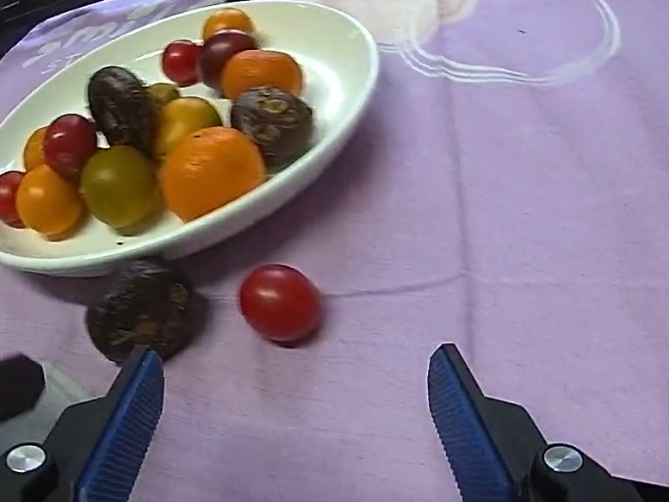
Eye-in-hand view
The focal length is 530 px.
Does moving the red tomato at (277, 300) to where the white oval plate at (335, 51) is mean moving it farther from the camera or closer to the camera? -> farther
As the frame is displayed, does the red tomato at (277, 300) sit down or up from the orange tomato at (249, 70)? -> down
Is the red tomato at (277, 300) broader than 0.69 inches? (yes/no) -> Yes
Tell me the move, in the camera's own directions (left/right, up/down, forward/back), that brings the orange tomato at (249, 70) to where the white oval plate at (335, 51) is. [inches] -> right 1.9, then up 0.8, then forward 1.3
